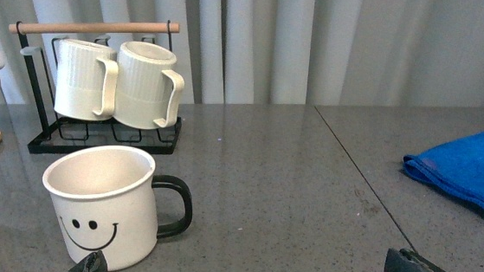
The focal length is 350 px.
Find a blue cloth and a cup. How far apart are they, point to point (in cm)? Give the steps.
Blue cloth: pixel (449, 171), depth ≈ 41.7 cm
Cup: pixel (104, 205), depth ≈ 26.3 cm
Gap across the image ≈ 37.6 cm
Depth gap = 41.7 − 26.3 = 15.4 cm
Distance = √(gap across the image² + depth gap²) = √(37.6² + 15.4²) = 40.6 cm
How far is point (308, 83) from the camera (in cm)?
71.7
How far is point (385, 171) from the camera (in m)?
0.459
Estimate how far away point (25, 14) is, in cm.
66.2
